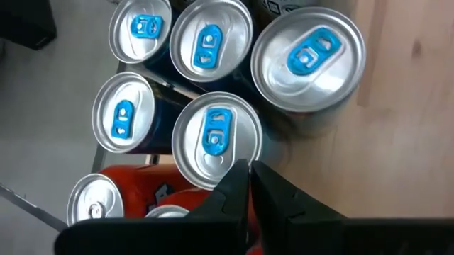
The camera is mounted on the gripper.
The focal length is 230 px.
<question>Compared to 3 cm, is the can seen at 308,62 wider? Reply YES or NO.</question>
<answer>YES.</answer>
